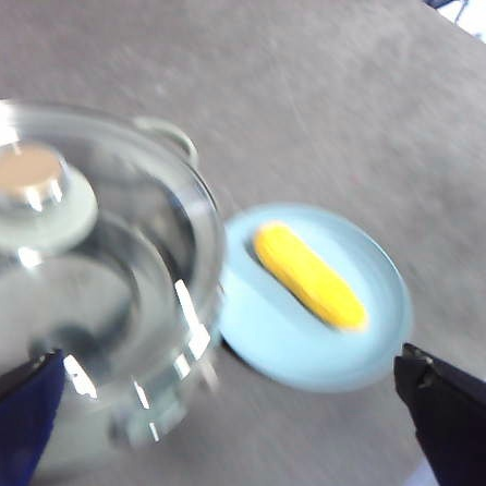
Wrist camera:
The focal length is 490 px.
Q: what depth is the plate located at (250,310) at
[millimeters]
A: The depth is 462 mm.
Q: Should you shift left or right to be lined up with the yellow corn?
A: Right, judging by the image.
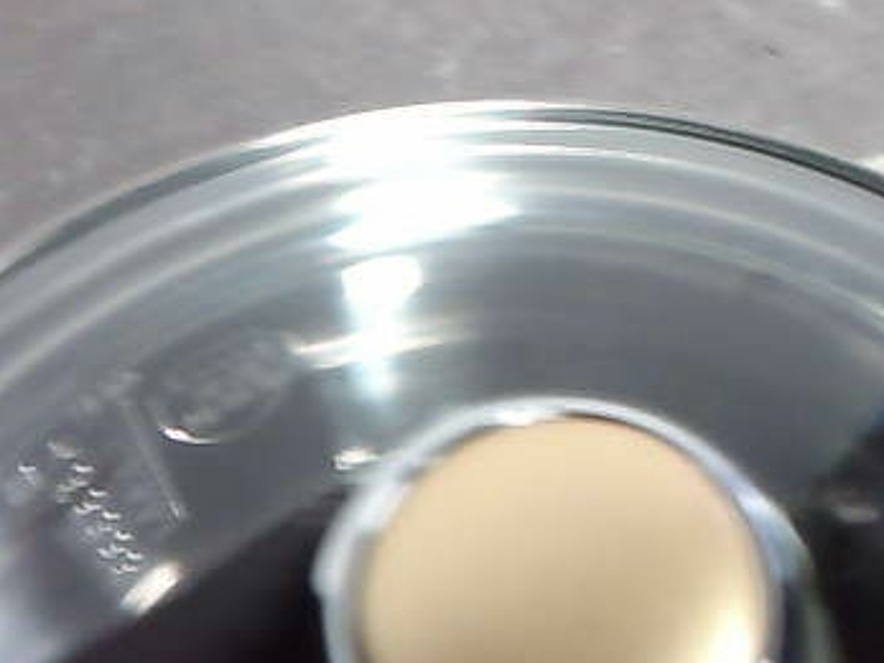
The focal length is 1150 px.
Q: what depth is the lid located at (235,353) at
[millimeters]
A: The depth is 213 mm.
Q: Should you shift left or right to be lined up with the lid located at (235,353)?
A: Left, judging by the image.
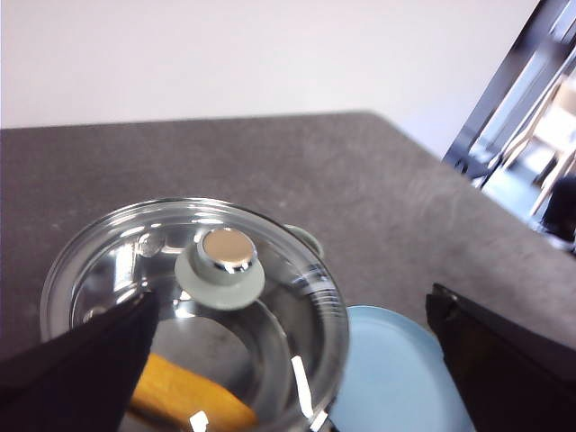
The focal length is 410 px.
Q: what depth is the lid located at (255,321) at
[millimeters]
A: The depth is 450 mm.
Q: Should you shift left or right to be lined up with the lid located at (255,321)?
A: Left, judging by the image.
